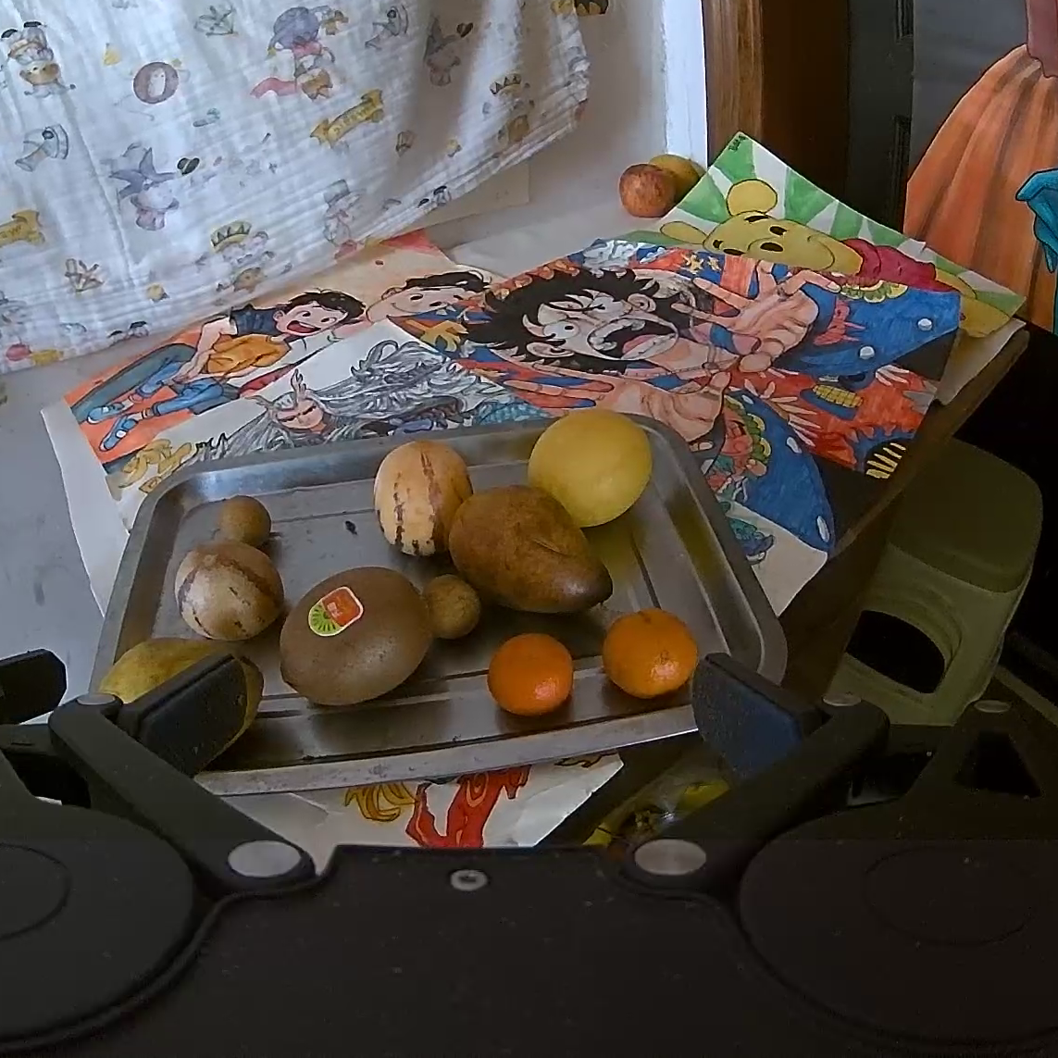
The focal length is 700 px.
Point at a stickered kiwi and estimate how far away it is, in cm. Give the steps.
Position in the image: (355, 638)
Endpoints: (282, 670), (426, 604)
Span in the image = sqrt((426 - 282)^2 + (670 - 604)^2) = 158 px
Physical span: about 6.3 cm
Distance from the camera = focal length * physical span / span in the image = 700 * 6.3 / 158 = 27.9 cm
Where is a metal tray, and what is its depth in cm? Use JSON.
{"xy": [730, 587], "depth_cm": 28.9}
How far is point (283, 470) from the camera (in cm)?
38.6
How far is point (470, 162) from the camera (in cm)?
62.7
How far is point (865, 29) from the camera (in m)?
0.64
